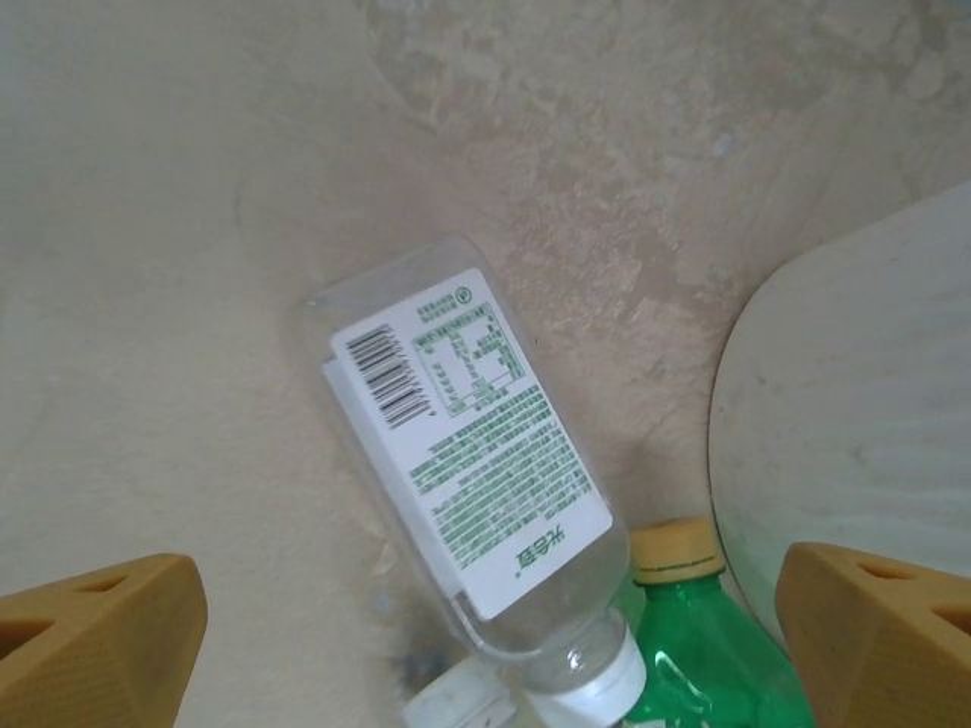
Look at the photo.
Q1. With y measured downward from the top of the image, whose center has the higher y number, the green bottle near (719, 674) or the yellow cap near (675, 549)?
[A] the green bottle
[B] the yellow cap
A1. [A] the green bottle

Q2. If we cropped this photo down to only its left half, would the yellow cap near (675, 549) still be in it?
[A] yes
[B] no
A2. [B] no

Q3. If this photo were flipped upside down, would the green bottle near (719, 674) appear below the yellow cap near (675, 549)?
[A] no
[B] yes
A3. [A] no

